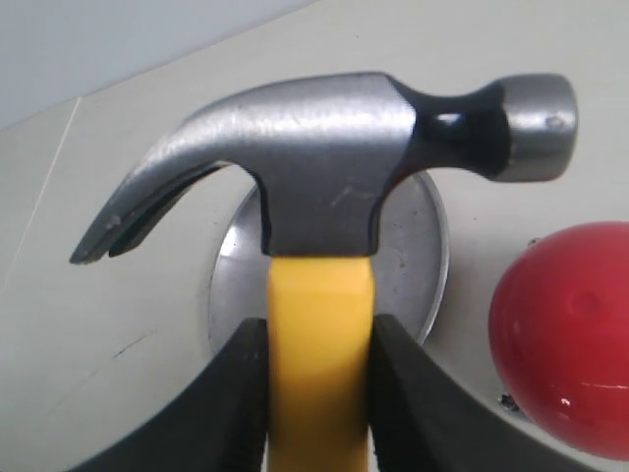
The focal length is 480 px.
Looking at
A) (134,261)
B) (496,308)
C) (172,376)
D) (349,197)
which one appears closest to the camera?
(349,197)

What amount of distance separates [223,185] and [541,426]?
0.342 metres

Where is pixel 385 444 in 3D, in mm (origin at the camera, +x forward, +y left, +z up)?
(98, -15, -45)

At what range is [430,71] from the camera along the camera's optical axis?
0.352 metres

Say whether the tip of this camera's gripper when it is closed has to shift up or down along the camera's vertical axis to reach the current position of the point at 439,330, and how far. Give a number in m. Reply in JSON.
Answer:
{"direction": "down", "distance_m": 0.031}

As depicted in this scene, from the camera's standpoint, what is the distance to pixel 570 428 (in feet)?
0.586

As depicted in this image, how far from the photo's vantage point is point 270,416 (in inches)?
4.01

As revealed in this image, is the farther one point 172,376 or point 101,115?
point 101,115

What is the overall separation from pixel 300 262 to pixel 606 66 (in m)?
0.262

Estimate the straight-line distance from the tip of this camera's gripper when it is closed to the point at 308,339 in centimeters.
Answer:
2.7

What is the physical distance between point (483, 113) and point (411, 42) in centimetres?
31.7

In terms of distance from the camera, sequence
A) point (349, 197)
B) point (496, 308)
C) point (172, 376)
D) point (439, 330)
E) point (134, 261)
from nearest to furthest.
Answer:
point (349, 197) → point (496, 308) → point (439, 330) → point (172, 376) → point (134, 261)

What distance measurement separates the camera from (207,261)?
1.436ft

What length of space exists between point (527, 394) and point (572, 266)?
53mm

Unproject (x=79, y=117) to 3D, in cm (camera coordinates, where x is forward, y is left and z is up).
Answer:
(76.5, 36.6, 15.7)

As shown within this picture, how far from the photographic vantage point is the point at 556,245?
7.52 inches

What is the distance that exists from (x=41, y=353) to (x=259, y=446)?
1.859 ft

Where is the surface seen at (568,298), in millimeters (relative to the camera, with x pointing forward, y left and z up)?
(176, -92, -29)

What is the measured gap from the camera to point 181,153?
0.091 m

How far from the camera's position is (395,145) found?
8.6cm

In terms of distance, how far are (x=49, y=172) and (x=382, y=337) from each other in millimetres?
788

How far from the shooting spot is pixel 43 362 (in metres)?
0.558

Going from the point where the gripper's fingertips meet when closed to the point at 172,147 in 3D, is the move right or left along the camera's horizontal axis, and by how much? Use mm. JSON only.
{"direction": "left", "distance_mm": 28}

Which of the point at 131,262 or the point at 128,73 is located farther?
the point at 128,73

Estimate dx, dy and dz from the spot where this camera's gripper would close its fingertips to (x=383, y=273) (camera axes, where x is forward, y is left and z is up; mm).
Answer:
(190, -44, -2)

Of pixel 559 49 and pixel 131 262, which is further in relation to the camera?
pixel 131 262

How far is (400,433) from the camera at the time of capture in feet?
0.276
